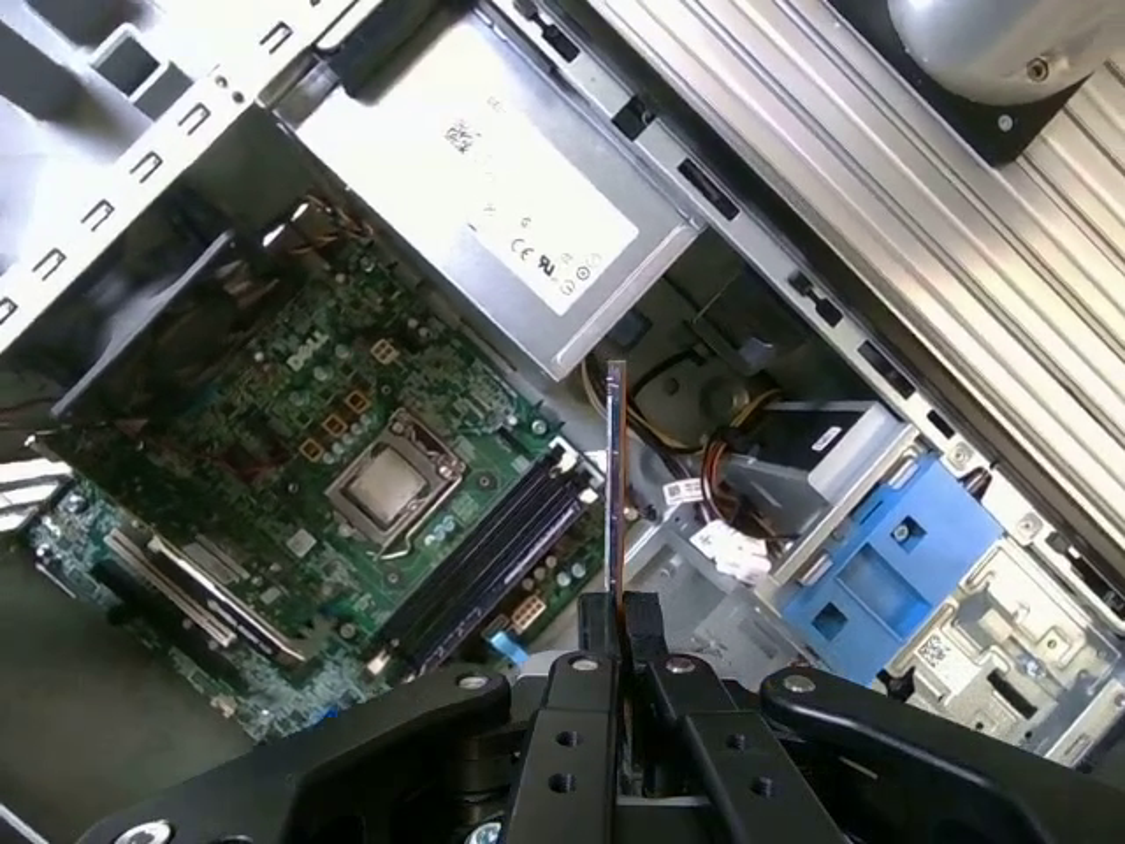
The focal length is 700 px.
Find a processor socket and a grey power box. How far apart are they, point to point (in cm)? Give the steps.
Processor socket: at (408, 470), depth ≈ 38.6 cm
Grey power box: at (814, 449), depth ≈ 27.6 cm
Difference in the image plane ≈ 18.6 cm
Depth difference = 38.6 − 27.6 = 11.0 cm
Distance = √(difference in the image plane² + depth difference²) = √(18.6² + 11.0²) = 21.6 cm
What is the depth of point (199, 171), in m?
0.233
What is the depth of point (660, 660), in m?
0.125
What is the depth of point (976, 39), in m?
0.382
